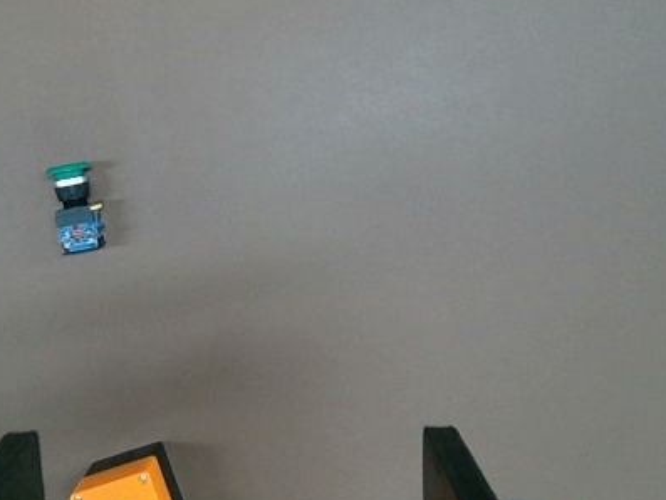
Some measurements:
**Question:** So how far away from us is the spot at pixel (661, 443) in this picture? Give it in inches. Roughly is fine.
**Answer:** 25 inches

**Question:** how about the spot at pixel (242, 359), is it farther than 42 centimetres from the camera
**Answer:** yes

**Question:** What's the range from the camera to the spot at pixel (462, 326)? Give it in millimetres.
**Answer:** 609 millimetres

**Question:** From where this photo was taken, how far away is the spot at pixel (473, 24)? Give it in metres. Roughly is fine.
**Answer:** 0.58 metres

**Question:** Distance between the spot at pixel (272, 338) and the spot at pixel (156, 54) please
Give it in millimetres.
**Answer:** 277 millimetres

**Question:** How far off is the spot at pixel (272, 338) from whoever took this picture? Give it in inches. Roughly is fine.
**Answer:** 24 inches

